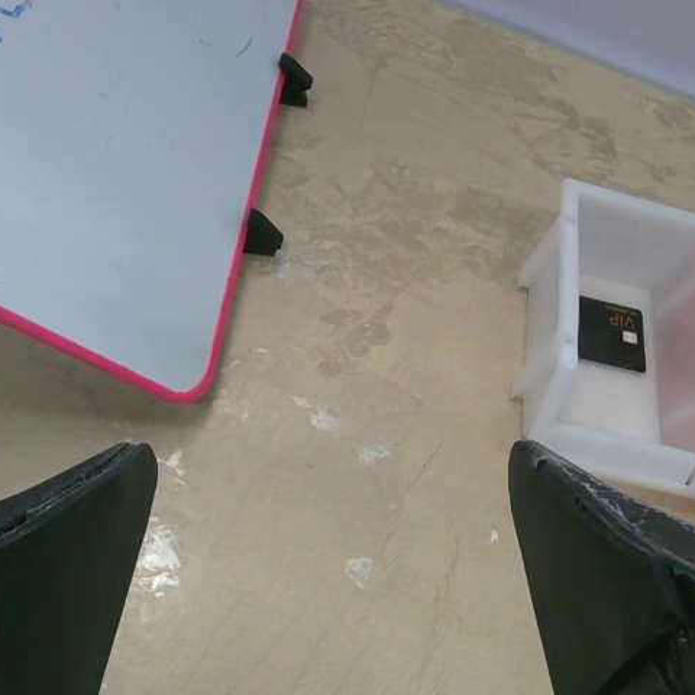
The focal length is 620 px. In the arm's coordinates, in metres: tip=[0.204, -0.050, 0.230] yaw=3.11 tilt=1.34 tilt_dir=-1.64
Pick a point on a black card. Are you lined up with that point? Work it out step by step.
Black card: pixel (610, 322)
Where the gripper would land, going straight down: (274, 591)
Error right in the image ~ 0.229 m
Error up in the image ~ 0.190 m
Image right, in the arm's axes = (cos(yaw), sin(yaw)) = (cos(3.11), sin(3.11)) = (-1.000, 0.032)
Image up, in the arm's axes = (-sin(yaw), cos(yaw)) = (-0.032, -1.000)
Move = error right * image right + error up * image up = 0.229 * (-1.000, 0.032) + 0.190 * (-0.032, -1.000) = (-0.235, -0.183) m
Target = tip + move = (0.204, -0.050) + (-0.235, -0.183) = (-0.031, -0.233) m
Length of the move = sqrt((-0.235)**2 + (-0.183)**2) = 0.298 m
Lined up (within 0.02 m)? 0.298 >= 0.02, so no
